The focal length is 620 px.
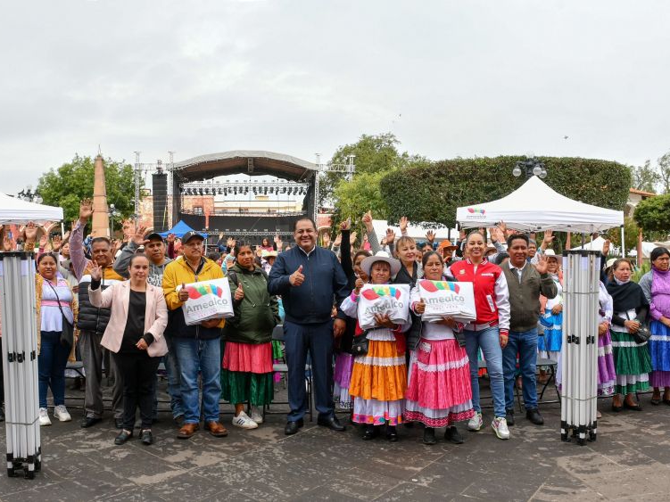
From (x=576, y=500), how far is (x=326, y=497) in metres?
1.63

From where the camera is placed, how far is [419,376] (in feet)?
17.6

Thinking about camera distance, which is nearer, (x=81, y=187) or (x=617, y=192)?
(x=617, y=192)

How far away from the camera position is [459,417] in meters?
5.38

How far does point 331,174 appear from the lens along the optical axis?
193 ft

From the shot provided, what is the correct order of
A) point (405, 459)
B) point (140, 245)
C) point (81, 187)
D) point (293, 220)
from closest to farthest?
point (405, 459), point (140, 245), point (293, 220), point (81, 187)

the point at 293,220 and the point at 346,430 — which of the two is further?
the point at 293,220

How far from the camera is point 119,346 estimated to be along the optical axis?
5123mm

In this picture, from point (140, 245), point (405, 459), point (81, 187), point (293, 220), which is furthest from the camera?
point (81, 187)

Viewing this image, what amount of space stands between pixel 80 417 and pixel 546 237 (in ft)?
17.7

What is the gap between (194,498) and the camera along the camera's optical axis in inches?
162

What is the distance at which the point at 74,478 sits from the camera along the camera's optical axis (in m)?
4.41

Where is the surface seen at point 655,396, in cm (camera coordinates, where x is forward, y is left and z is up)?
(690, -344, -157)

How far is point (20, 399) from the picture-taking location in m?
4.27

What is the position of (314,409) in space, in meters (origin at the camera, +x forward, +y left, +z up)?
(6.61, 0.22, -1.68)

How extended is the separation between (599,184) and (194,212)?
2445cm

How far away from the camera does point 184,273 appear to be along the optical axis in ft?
18.3

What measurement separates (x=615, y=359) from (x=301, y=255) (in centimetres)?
345

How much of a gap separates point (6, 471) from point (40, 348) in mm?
1494

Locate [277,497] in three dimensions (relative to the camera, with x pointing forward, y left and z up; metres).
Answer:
(4.15, 0.39, -1.64)

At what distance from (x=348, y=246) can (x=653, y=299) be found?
3.36 meters

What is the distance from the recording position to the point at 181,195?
34934mm

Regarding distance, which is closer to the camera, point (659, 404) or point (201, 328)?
point (201, 328)
